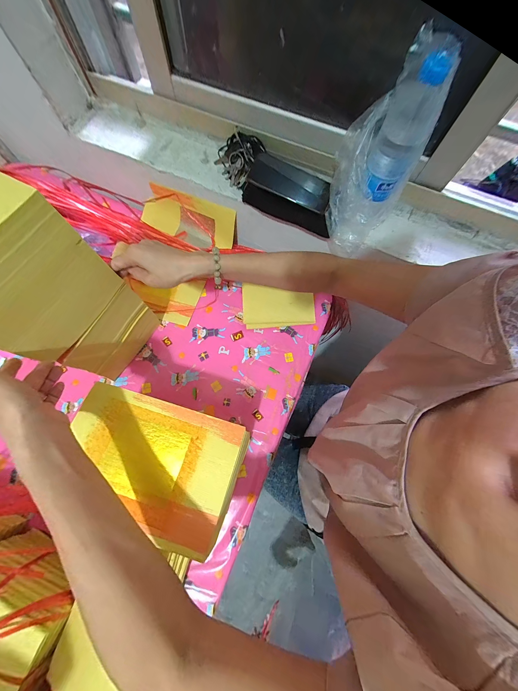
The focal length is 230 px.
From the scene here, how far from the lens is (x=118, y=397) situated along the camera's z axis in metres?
0.337

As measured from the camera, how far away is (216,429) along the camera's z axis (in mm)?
328

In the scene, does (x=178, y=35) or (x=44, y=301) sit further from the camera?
(x=178, y=35)

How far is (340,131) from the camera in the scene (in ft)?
1.352

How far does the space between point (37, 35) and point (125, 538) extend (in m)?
0.851

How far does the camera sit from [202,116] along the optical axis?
0.475 meters

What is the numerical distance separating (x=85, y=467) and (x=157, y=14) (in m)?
0.692

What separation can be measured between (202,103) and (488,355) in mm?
650

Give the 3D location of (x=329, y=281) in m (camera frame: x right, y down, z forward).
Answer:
(0.111, -0.100, 0.366)

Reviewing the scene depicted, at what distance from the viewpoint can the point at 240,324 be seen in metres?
0.541

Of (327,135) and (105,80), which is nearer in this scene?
(327,135)

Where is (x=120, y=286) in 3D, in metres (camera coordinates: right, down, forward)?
(-0.228, -0.097, 0.384)

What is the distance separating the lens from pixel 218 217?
55.3 centimetres

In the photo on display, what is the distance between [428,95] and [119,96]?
618 mm

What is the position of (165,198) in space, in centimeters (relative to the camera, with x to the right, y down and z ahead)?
(-23.0, -36.1, 57.5)

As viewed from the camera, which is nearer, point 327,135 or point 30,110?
point 327,135

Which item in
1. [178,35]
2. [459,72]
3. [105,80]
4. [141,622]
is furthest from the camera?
[105,80]

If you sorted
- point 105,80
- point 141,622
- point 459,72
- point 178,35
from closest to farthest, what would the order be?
point 141,622, point 459,72, point 178,35, point 105,80

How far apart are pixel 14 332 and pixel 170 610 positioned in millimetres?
332

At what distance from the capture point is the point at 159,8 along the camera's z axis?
15.16 inches

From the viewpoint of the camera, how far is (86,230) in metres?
0.522

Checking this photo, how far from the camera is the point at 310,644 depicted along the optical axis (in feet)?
1.878

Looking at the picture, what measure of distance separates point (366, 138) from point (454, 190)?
0.291 meters
